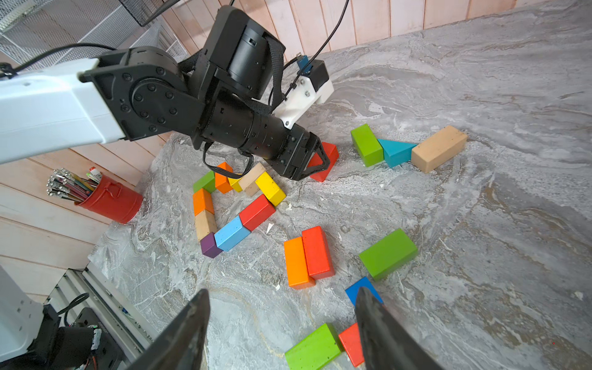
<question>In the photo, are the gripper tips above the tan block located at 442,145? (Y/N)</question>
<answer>N.</answer>
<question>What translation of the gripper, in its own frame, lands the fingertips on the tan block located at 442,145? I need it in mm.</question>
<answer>213 right, 5 up, 210 forward</answer>
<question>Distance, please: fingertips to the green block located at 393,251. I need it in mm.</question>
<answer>201</answer>
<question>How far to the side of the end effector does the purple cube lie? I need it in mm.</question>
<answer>135 left</answer>
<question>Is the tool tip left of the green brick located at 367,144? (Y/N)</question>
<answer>Y.</answer>
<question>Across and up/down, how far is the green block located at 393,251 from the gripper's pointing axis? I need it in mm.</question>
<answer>129 right, 90 down</answer>
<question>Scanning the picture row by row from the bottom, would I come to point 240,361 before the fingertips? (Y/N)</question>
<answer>Y.</answer>
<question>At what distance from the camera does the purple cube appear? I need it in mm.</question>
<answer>373</answer>
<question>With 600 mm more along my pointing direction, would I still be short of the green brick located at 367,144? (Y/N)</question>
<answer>N.</answer>
